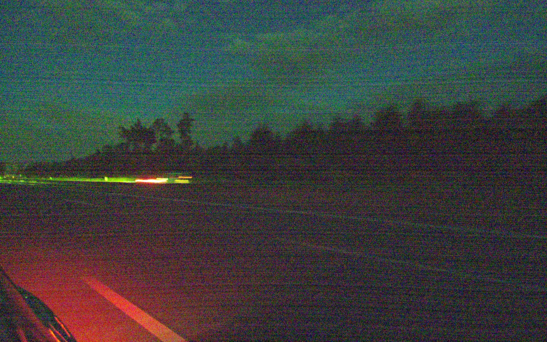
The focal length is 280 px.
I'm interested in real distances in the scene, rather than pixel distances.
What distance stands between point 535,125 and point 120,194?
4845 centimetres

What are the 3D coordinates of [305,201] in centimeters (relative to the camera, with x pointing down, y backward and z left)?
(124, -1168, -149)

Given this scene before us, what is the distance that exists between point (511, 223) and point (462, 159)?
4470 centimetres

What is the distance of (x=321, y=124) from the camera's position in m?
62.4

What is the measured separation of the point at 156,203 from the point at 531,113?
5067cm

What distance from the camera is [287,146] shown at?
72.2m

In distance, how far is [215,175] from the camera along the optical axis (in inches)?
2810

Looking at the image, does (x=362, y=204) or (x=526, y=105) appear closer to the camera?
(x=362, y=204)

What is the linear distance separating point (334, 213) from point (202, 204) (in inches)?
255

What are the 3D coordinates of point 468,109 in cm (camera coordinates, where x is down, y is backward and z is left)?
(-955, -4628, -3238)

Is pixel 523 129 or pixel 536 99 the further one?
pixel 536 99

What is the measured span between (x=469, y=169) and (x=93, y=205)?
162ft

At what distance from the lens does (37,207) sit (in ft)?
45.3

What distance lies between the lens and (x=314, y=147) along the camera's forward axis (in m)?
60.9

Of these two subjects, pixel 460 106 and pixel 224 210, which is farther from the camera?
pixel 460 106

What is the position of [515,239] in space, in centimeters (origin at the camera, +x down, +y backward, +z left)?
(138, -576, -500)

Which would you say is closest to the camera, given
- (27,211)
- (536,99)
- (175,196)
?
(27,211)

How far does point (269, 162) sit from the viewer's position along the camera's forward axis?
245ft

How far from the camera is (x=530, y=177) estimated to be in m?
27.2

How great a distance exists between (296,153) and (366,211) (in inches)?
2307

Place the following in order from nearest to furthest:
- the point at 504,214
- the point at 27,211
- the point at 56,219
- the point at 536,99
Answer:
the point at 504,214, the point at 56,219, the point at 27,211, the point at 536,99

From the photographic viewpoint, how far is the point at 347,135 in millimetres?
54851

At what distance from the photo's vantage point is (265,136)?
254 ft
